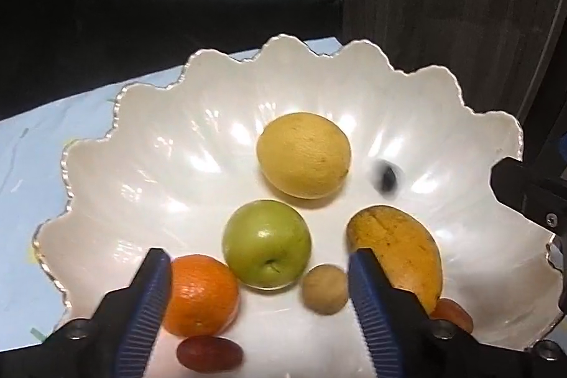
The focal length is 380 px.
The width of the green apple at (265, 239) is 0.045 m.
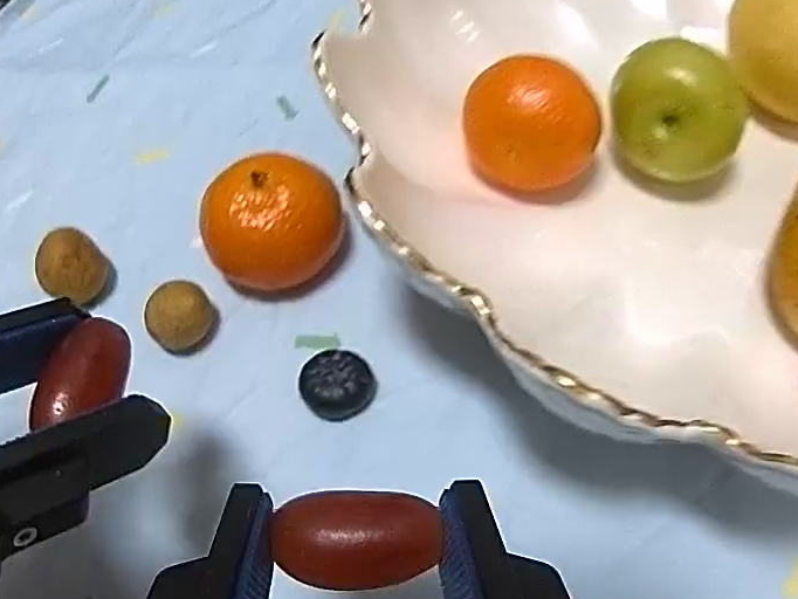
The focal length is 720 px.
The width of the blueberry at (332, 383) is 0.022 m.
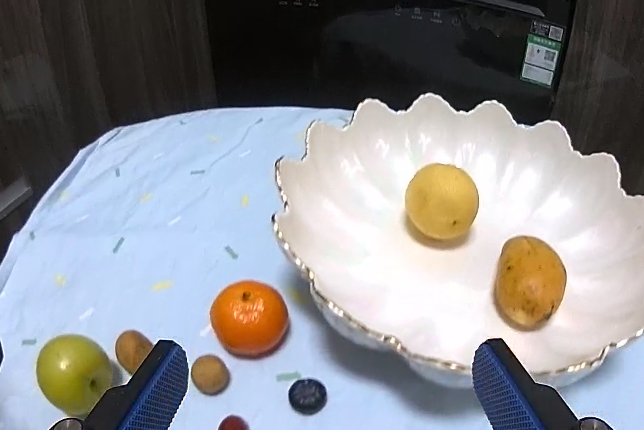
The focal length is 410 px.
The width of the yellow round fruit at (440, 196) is 0.053 m.
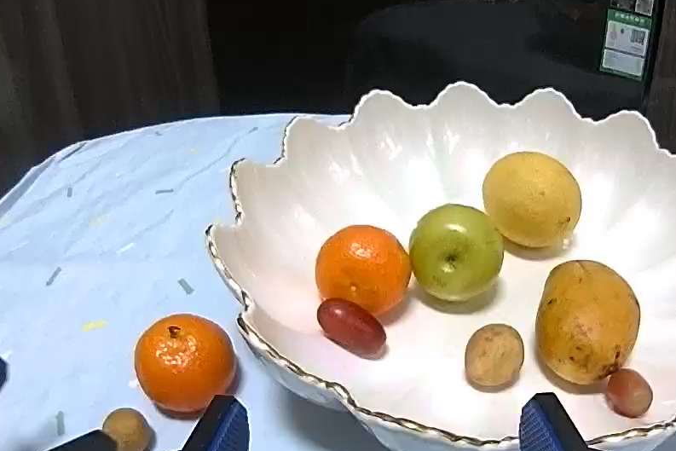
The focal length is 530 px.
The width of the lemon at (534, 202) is 0.055 m.
